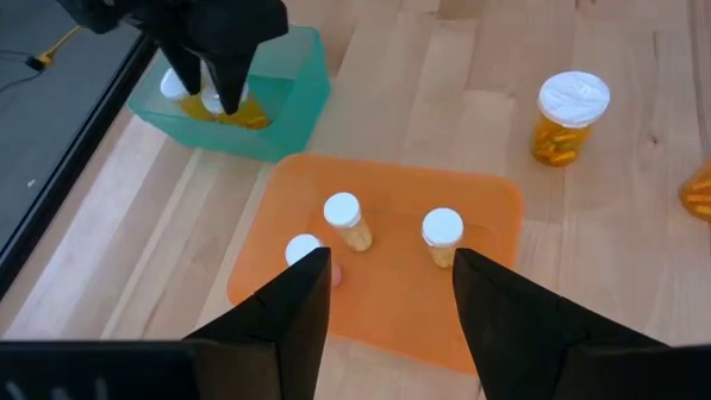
How far from the camera would you say the orange bin near x=387, y=195 is?
A) 59 centimetres
B) 32 centimetres
-> B
which one closer to camera, point x=135, y=63 or point x=424, y=295?
A) point x=424, y=295
B) point x=135, y=63
-> A
Say the depth of point x=241, y=179.
A) 40 centimetres
B) 64 centimetres
-> A
please estimate depth for point x=419, y=27
A) 22 centimetres
B) 45 centimetres
-> B
Which object lies further away from the lens, point x=455, y=85 or point x=507, y=163?
A) point x=507, y=163
B) point x=455, y=85
-> B
How far would I have to move to get from the orange bin near x=387, y=195 to point x=135, y=63 in a straight line?
A) 11 centimetres
B) 22 centimetres
C) 43 centimetres
-> C
